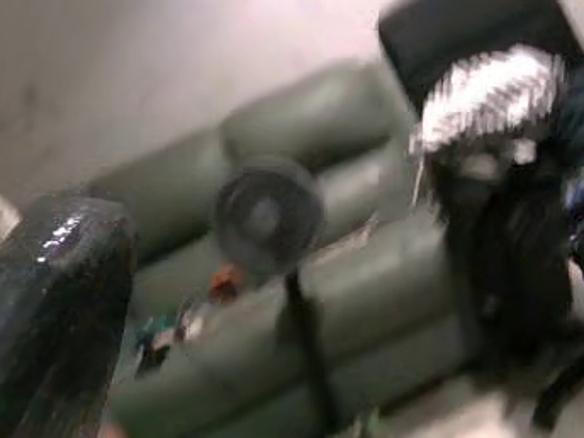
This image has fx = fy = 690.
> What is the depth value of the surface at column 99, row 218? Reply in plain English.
Depth: 0.089 m.
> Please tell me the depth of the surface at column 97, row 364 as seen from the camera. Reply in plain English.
Looks like 0.087 m.
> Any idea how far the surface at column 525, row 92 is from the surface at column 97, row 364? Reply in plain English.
1.383 m
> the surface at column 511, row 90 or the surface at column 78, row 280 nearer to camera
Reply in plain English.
The surface at column 78, row 280 is closer to the camera.
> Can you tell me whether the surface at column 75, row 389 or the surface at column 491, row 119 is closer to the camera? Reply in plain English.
Pretty sure it's the surface at column 75, row 389.
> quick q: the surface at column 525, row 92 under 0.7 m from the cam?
Nope
